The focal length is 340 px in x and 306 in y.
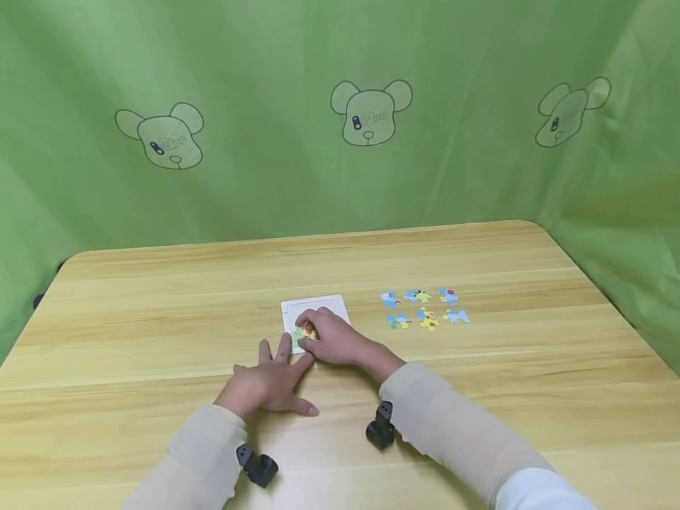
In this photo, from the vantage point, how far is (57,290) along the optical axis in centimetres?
59.0

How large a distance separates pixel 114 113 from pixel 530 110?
2.051 feet

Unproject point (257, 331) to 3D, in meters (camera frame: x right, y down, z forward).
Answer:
(-0.138, 0.144, 0.565)

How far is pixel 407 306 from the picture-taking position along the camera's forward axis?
0.608 meters

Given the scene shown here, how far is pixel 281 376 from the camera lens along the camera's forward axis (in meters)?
0.430

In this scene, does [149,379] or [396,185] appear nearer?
[149,379]

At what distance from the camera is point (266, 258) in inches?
26.82

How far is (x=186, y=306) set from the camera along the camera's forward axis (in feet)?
1.923

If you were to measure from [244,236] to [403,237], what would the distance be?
0.336m

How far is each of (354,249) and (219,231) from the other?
0.284m

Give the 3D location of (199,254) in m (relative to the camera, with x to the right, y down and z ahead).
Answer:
(-0.292, -0.001, 0.684)

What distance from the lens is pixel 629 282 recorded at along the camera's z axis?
60.2 cm

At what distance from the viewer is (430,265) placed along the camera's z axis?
68.2cm

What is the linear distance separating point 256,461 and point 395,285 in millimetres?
383

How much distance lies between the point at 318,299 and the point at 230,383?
244 mm

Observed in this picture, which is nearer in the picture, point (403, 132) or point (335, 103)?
point (335, 103)

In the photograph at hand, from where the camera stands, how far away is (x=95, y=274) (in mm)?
621

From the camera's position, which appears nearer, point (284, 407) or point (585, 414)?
point (284, 407)

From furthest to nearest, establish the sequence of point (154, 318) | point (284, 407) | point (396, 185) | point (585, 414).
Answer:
point (396, 185), point (154, 318), point (585, 414), point (284, 407)

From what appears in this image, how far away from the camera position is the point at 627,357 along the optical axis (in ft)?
1.864

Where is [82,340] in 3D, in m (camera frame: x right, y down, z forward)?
(-0.420, 0.156, 0.518)

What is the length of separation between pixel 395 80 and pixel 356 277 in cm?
36.2

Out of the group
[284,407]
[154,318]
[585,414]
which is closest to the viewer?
[284,407]
